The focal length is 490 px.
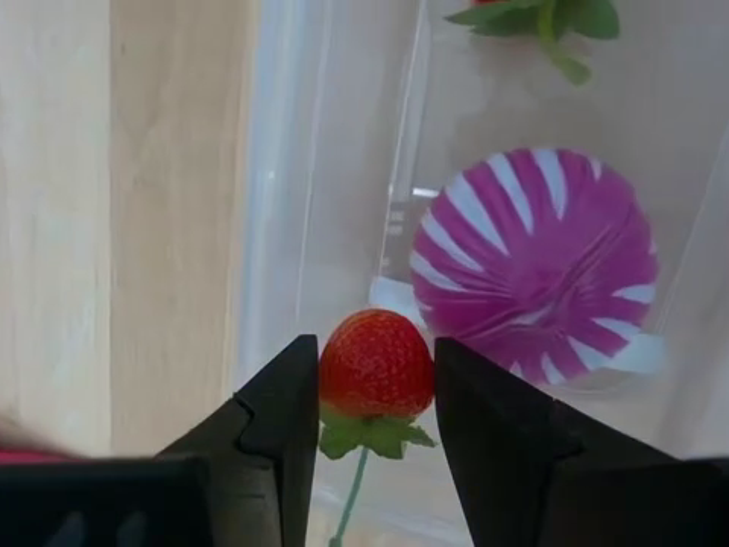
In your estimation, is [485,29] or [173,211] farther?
[173,211]

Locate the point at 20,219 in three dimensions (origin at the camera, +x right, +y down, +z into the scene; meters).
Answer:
(-0.130, -0.020, 0.177)

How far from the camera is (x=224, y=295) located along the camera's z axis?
16.5 cm

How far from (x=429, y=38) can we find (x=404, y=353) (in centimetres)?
8.6

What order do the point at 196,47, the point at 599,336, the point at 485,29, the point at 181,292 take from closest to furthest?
the point at 599,336
the point at 485,29
the point at 196,47
the point at 181,292

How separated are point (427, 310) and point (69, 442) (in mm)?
173

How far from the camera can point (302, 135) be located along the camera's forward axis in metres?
0.15

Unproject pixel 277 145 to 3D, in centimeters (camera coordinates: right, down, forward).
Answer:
(-2.7, -3.9, 15.0)

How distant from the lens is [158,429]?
0.18 m

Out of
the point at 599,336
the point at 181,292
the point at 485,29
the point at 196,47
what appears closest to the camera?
the point at 599,336

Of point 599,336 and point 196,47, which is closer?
point 599,336

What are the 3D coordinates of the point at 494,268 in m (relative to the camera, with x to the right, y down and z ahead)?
(0.026, -0.001, 0.101)

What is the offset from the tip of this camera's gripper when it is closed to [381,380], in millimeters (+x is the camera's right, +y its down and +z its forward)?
(-1, 1, -12)

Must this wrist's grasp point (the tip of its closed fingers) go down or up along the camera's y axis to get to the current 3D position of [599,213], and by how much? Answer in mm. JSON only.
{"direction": "up", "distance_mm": 31}

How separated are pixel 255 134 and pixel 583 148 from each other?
9.3cm

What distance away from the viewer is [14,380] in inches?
7.73

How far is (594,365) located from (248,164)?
11.1cm

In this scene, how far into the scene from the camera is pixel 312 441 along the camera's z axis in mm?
86

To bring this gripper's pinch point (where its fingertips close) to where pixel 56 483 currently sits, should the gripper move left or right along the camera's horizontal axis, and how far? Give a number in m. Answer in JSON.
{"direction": "left", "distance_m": 0.026}

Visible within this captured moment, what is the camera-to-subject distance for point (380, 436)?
10.0cm

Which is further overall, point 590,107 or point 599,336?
point 590,107

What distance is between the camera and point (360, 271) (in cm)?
15.3

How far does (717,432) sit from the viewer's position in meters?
0.14

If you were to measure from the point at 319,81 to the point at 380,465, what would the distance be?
12.5 cm

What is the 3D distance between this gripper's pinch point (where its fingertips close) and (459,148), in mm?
65

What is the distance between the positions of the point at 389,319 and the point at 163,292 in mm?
101

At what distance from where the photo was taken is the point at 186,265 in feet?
0.54
